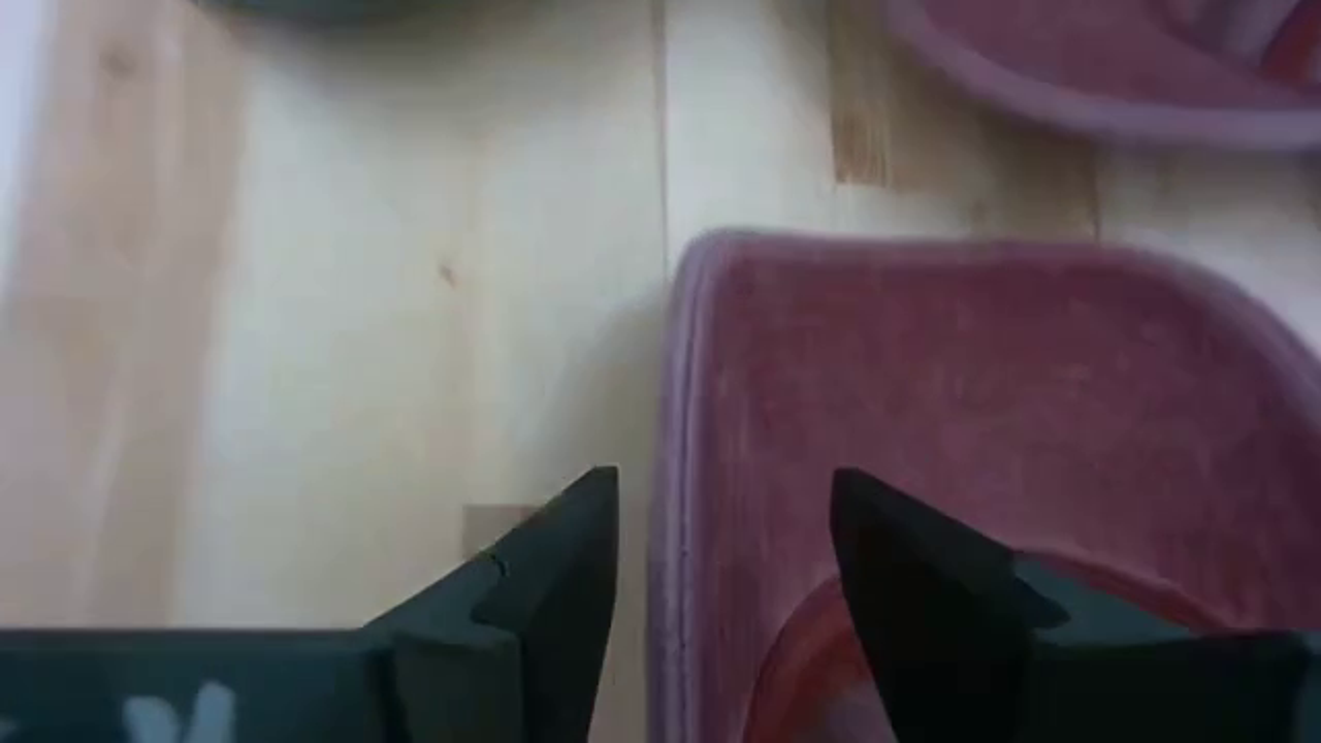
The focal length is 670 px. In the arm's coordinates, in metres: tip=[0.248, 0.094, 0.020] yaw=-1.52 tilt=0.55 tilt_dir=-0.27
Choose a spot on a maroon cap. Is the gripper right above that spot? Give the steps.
Maroon cap: pixel (971, 393)
Going straight down, the gripper lands at: (692, 487)
Offset right in the picture ≈ 0.066 m
Offset up in the picture ≈ 0.021 m
Picture right, in the arm's axes = (cos(yaw), sin(yaw)) = (cos(-1.52), sin(-1.52)) = (0.051, -0.999)
Picture up, in the arm's axes = (-sin(yaw), cos(yaw)) = (0.999, 0.051)
Move = offset right × picture right + offset up × picture up = 0.066 × (0.051, -0.999) + 0.021 × (0.999, 0.051) = (0.024, -0.065) m
Goal = tip + move = (0.248, 0.094) + (0.024, -0.065) = (0.272, 0.029) m
Length of the move = √(0.024² + (-0.065)²) = 0.069 m
Lined up (within 0.02 m)? 0.069 ≥ 0.02, so no
